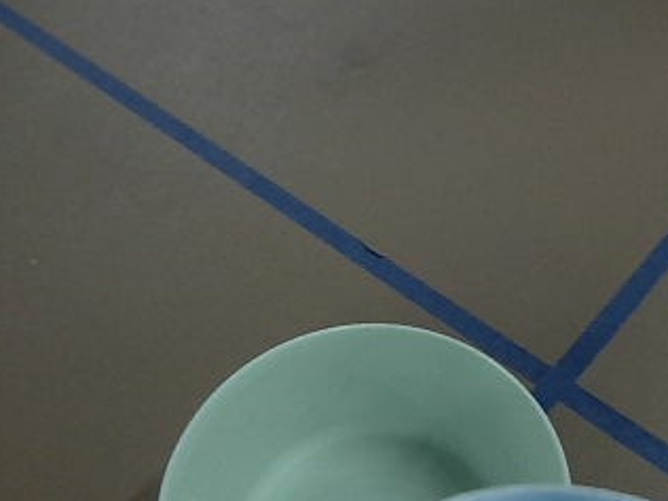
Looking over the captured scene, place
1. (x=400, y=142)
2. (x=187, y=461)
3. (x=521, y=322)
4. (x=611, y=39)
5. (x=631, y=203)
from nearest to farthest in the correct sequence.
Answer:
(x=187, y=461), (x=521, y=322), (x=631, y=203), (x=400, y=142), (x=611, y=39)

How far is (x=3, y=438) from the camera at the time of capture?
0.365 m

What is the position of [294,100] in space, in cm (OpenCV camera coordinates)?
(-1.8, -7.0, 46.4)

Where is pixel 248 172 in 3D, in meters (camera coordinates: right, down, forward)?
(-0.037, -0.034, 0.438)

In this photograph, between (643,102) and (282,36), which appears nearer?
(643,102)

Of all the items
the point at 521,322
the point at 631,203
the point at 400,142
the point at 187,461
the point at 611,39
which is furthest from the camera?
the point at 611,39

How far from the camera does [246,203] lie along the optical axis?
0.426 meters

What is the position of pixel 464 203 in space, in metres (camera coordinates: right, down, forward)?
(0.055, -0.020, 0.413)

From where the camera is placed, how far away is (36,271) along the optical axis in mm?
414

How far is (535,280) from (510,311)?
0.062ft

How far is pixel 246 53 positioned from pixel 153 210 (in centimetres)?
10.6

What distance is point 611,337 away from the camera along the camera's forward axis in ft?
1.188

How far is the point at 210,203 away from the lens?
0.428 meters

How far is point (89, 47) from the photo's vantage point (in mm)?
504

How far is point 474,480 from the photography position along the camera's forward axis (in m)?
0.324

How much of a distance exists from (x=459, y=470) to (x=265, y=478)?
0.065 metres

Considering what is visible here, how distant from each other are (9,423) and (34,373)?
0.86 inches

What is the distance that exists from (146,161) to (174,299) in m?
0.080

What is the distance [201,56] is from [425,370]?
23.5 centimetres

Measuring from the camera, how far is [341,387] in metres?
0.334

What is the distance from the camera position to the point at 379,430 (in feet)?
1.109

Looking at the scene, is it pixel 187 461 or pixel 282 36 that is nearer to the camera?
pixel 187 461

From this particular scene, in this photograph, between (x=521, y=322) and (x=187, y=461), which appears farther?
(x=521, y=322)
